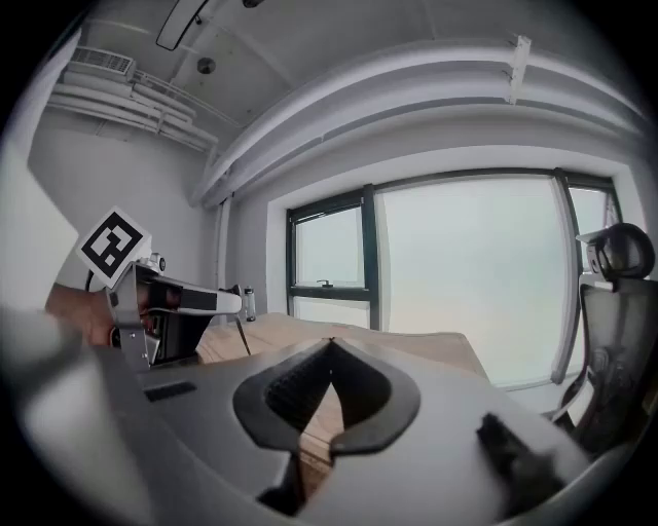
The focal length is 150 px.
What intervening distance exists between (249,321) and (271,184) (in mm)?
1313

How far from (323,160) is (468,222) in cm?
121.8

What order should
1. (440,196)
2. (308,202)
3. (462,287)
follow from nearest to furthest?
(462,287) < (440,196) < (308,202)

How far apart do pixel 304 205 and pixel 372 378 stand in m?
1.684

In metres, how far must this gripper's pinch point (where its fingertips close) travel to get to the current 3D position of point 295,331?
0.862

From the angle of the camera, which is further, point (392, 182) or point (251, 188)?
point (251, 188)

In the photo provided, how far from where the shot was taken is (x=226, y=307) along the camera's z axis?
0.162m

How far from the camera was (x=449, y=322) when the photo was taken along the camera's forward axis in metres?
0.937

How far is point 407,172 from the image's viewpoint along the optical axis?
1.001 meters

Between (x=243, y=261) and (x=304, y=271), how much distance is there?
729mm

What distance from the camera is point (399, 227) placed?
116.9cm

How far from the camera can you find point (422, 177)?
1.024 m

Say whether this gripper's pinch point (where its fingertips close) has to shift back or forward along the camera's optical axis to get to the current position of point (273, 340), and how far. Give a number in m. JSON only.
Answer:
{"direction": "forward", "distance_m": 0.622}

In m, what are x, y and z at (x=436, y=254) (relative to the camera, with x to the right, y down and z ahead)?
(0.774, -0.057, 1.019)

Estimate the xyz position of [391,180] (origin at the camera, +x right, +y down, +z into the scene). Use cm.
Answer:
(48.9, -66.8, 114.0)

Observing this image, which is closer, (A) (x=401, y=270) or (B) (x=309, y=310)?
(A) (x=401, y=270)

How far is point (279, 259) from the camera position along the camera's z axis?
1.541m

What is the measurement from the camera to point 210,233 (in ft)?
5.996

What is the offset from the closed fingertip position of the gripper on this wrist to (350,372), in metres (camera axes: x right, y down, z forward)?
(0.018, 0.015, -0.024)

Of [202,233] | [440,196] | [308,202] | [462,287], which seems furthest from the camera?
[202,233]

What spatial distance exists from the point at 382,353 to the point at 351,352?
0.062ft

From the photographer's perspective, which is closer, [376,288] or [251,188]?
[376,288]

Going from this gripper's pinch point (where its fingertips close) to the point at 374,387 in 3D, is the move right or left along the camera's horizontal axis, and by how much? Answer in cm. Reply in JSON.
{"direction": "right", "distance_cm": 2.9}

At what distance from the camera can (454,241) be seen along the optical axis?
951mm

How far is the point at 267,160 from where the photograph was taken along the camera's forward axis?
108.8 cm

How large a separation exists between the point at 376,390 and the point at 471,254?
50.47 inches

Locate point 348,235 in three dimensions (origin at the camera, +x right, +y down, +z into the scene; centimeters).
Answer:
(15.0, -23.5, 137.7)
